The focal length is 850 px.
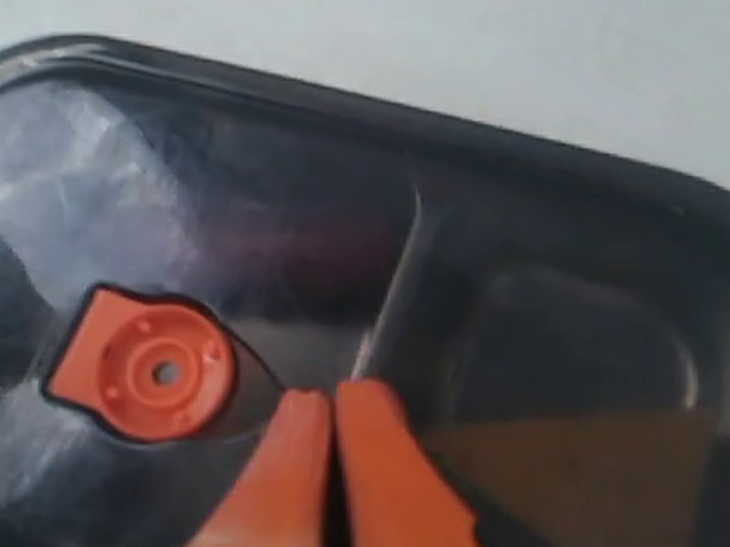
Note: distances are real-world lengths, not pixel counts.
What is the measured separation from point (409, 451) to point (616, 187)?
0.11 metres

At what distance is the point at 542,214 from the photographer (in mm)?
193

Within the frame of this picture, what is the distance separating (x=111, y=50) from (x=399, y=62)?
0.323ft

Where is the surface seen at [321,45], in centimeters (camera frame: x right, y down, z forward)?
(-1.4, -7.7, 28.2)

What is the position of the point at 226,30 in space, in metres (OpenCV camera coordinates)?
(-0.048, -0.085, 0.290)

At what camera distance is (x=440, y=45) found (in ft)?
0.90

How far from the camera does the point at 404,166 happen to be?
201mm

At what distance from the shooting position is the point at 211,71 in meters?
0.21

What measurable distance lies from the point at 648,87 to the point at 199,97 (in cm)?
13.7

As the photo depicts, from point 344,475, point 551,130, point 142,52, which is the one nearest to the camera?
point 344,475

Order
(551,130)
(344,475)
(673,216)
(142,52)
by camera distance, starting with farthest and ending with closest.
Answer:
(551,130), (142,52), (673,216), (344,475)

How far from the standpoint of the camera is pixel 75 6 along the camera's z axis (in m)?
0.30

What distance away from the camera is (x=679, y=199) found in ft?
0.60

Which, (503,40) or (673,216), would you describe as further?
(503,40)

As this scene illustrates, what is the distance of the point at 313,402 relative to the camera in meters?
0.11

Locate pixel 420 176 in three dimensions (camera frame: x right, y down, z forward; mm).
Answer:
(13, -23, 200)

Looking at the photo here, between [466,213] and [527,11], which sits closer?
[466,213]

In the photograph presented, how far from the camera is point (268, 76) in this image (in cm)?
20.6

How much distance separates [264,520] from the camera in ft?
0.27

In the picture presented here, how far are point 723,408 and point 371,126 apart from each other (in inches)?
3.76
